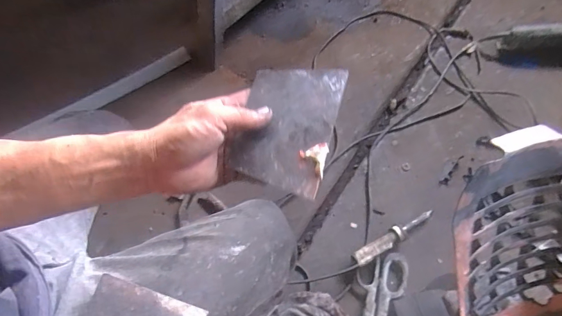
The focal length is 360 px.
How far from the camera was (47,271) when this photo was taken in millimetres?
409

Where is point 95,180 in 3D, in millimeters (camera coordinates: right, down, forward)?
(-154, 19, 298)

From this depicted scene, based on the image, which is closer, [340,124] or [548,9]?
[340,124]

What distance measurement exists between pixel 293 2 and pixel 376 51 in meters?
0.247

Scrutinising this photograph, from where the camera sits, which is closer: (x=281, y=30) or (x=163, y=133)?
(x=163, y=133)

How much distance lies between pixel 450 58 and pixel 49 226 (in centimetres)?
86.9

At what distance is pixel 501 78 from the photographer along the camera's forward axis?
0.853 m

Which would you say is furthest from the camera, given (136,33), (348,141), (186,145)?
(136,33)

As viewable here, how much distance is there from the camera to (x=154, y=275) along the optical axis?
41.4 centimetres

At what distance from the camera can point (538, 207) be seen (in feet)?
1.618

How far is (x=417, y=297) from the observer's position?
63.1cm

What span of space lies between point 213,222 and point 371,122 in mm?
455

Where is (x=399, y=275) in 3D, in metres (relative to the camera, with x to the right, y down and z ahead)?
(0.212, 0.211, 0.646)

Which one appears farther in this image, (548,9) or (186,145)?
(548,9)

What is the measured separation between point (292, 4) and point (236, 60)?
0.230 meters

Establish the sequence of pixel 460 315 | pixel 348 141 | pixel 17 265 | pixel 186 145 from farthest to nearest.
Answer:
1. pixel 348 141
2. pixel 460 315
3. pixel 17 265
4. pixel 186 145

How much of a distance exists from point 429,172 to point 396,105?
0.177m

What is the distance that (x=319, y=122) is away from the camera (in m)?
0.322

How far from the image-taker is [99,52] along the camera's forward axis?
0.837 metres

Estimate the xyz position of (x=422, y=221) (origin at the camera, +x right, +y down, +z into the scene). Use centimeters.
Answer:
(27.2, 12.1, 69.3)

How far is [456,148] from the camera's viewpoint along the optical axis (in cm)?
76.1

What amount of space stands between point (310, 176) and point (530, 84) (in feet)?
2.372

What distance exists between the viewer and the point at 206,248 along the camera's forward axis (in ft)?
1.449
